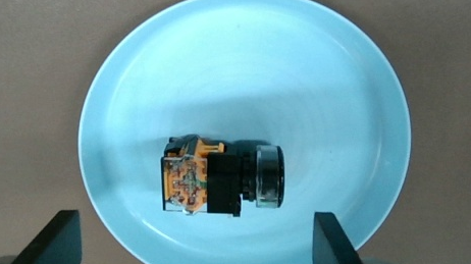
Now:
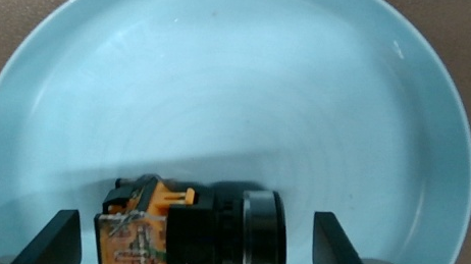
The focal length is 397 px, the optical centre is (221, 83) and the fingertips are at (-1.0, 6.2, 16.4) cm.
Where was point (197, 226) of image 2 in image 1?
[226, 166]
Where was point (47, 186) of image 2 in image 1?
[122, 141]
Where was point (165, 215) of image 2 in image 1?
[206, 158]
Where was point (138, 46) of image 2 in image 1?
[187, 47]
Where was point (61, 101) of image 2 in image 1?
[134, 84]
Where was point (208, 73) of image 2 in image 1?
[233, 66]
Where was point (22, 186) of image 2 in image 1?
[106, 142]
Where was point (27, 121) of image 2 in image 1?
[111, 98]
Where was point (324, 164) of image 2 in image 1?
[312, 127]
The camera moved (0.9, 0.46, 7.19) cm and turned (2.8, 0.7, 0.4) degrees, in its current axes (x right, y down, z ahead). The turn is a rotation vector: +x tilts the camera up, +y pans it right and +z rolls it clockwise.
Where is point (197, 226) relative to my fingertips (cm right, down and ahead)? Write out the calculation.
In image 1: (226, 166)
Lens distortion: small
With the camera's turn undone = (226, 166) rotated by (-2.8, -0.7, -0.4) degrees = (222, 186)
Shift in y = 186 − 226 = -40 px
Pixels from centre = 186 − 83 = 103 px
Depth = (focal length × move down − pixels from centre × move ahead) ÷ shift = (397 × 0.46 − 103 × 7.19) ÷ (-40) = (182.62 − 740.57) ÷ (-40) = -557.95 ÷ (-40) = 13.9 cm
Right of the camera = (x − centre x) × depth ÷ focal length = (197 − 221) × 13.9 ÷ 397 = -0.8 cm
Down from the camera = (y − centre y) × depth ÷ focal length = (226 − 83) × 13.9 ÷ 397 = 5.0 cm
Offset = (right, down, depth) − fingertips = (-0.8, 5.0, 13.9) − (-1.0, 6.2, 16.4) = (0.2, -1.2, -2.5) cm
Between the fingers? maybe
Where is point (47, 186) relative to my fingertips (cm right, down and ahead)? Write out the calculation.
In image 1: (122, 141)
Lens distortion: small
With the camera's turn undone = (122, 141) rotated by (-2.8, -0.7, -0.4) degrees = (116, 162)
Shift in x = 116 − 47 = 69 px
Pixels from centre = 116 − 221 = -105 px
Depth = (focal length × move right − pixels from centre × move ahead) ÷ shift = (397 × 0.9 − (-105) × 7.19) ÷ 69 = (357.3 − (-754.95)) ÷ 69 = 1112.25 ÷ 69 = 16.1 cm
Right of the camera = (x − centre x) × depth ÷ focal length = (47 − 221) × 16.1 ÷ 397 = -7.1 cm
Down from the camera = (y − centre y) × depth ÷ focal length = (186 − 83) × 16.1 ÷ 397 = 4.2 cm
Offset = (right, down, depth) − fingertips = (-7.1, 4.2, 16.1) − (-1.0, 6.2, 16.4) = (-6.1, -2.0, -0.3) cm
Between the fingers? no
